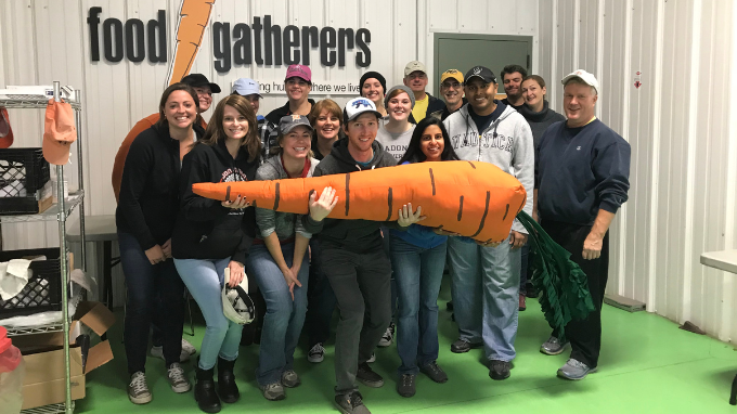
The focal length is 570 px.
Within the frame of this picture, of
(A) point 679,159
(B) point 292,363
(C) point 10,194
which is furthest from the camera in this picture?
(A) point 679,159

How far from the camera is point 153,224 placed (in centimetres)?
280

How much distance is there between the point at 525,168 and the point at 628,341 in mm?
1399

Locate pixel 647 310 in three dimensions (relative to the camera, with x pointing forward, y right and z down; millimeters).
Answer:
(4121, 2010, 746)

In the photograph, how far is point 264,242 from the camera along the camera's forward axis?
274cm

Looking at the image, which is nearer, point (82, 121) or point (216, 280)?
point (216, 280)

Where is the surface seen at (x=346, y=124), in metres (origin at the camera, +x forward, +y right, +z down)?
(2.62, -0.10, -0.38)

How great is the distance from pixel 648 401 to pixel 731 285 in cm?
121

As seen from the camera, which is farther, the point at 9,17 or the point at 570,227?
the point at 9,17

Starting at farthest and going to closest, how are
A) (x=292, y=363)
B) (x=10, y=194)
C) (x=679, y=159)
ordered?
(x=679, y=159), (x=292, y=363), (x=10, y=194)

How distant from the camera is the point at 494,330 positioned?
10.4ft

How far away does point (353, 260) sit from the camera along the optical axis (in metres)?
2.61

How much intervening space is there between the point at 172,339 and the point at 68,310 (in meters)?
0.54

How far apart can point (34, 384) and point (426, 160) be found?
2043mm

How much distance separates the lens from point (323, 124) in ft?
9.82

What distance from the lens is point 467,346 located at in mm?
3391

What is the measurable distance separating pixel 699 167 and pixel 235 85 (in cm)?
307

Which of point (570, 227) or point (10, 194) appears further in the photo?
point (570, 227)

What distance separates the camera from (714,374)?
307cm

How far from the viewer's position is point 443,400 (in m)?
2.79

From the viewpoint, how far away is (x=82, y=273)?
2.98m

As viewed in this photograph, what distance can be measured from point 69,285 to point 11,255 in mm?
374

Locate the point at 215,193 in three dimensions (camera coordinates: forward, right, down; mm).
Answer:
(2336, -626, -55)
